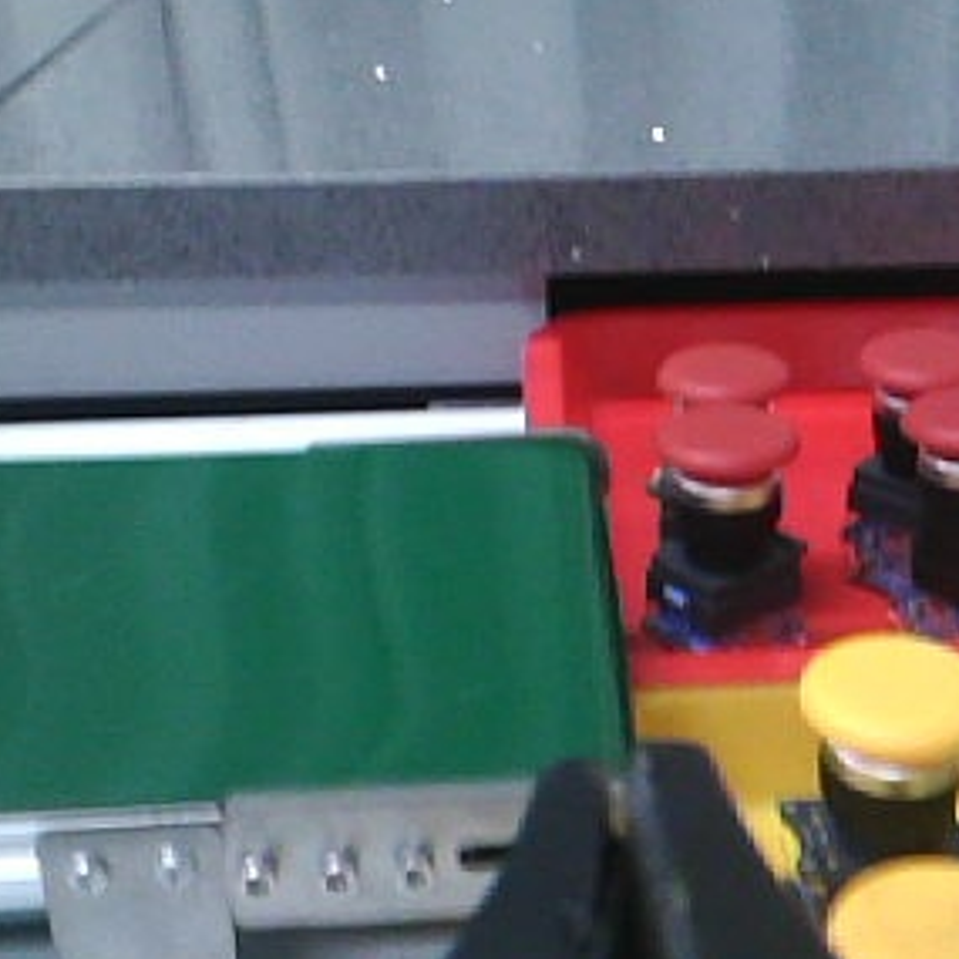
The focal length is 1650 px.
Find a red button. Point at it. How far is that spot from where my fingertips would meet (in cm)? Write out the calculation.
Where the fingertips would meet: at (651, 883), depth ≈ 11.7 cm
Red button: at (721, 442), depth ≈ 42.3 cm
Forward = object depth − fingertip depth = 42.3 − 11.7 = 30.6 cm
Right of the fingertips ≈ 2.6 cm
Down from the fingertips ≈ -2.8 cm
Total distance = √(forward² + right² + down²) = √(30.6² + 2.6² + (-2.8)²) = 30.8 cm
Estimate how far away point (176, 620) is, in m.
0.36
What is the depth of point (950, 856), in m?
0.33
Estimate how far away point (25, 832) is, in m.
0.30
